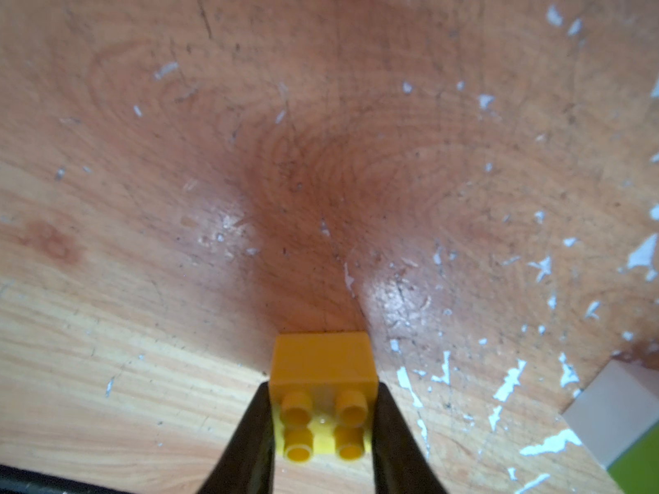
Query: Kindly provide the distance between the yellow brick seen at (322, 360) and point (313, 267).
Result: approximately 27 millimeters
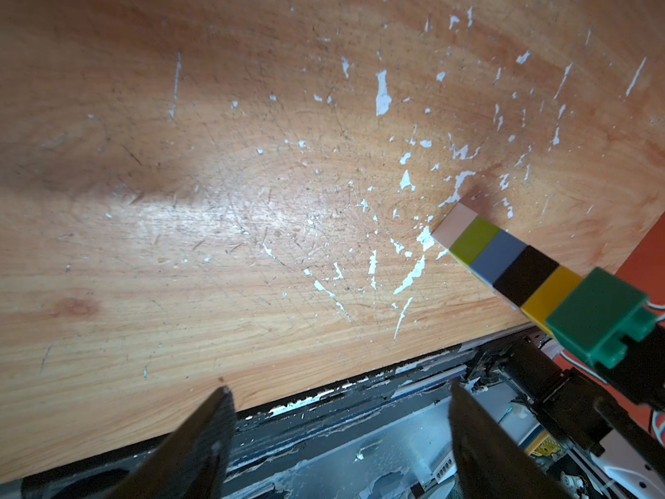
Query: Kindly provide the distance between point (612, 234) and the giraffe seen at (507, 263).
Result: approximately 378 millimeters
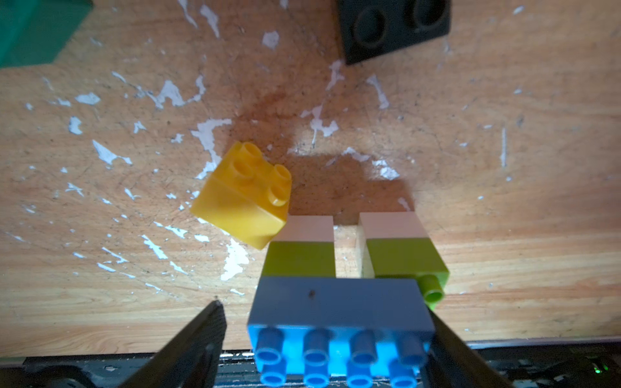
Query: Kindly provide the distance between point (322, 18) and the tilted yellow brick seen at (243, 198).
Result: approximately 66 millimeters
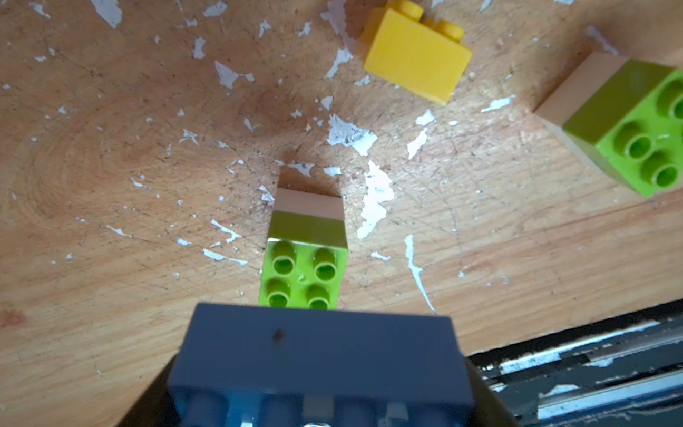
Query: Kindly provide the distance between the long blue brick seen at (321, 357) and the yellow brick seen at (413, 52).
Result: approximately 89 millimeters
